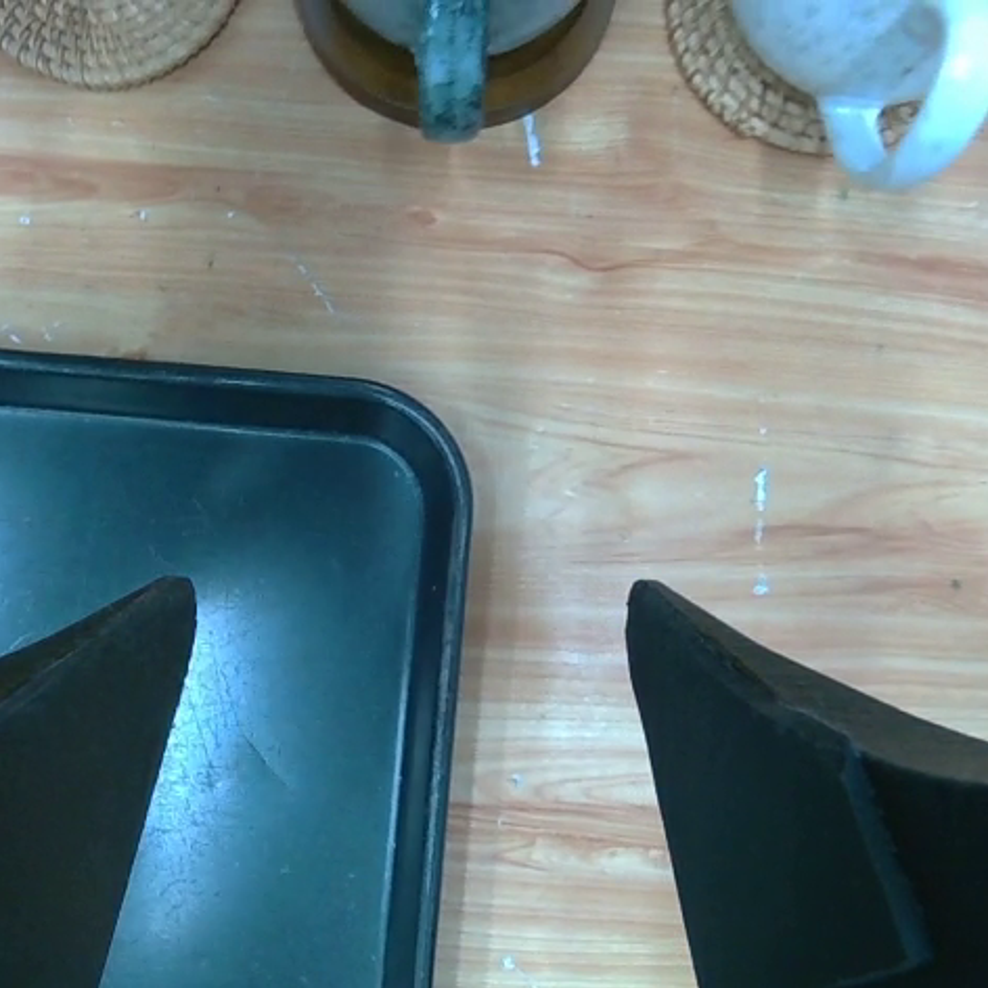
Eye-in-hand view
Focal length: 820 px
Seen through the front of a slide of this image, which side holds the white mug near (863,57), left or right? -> right
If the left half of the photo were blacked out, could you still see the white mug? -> yes
